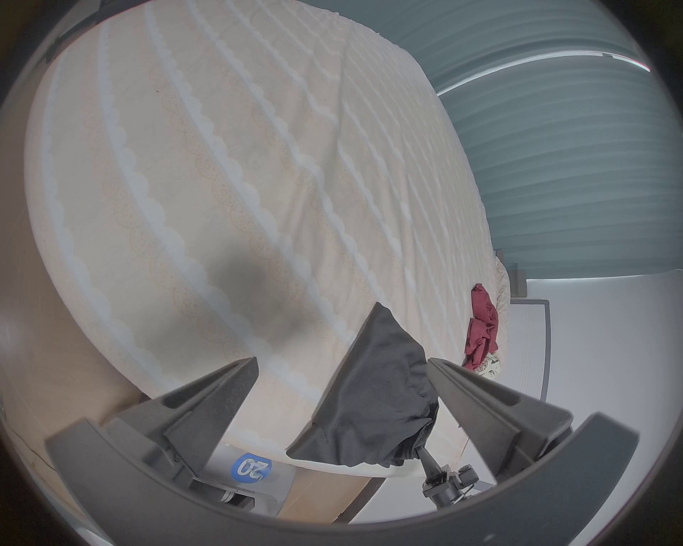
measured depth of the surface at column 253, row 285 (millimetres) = 147
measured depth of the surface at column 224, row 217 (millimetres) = 133
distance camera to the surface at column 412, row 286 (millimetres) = 306
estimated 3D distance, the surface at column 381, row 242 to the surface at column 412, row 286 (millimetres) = 108
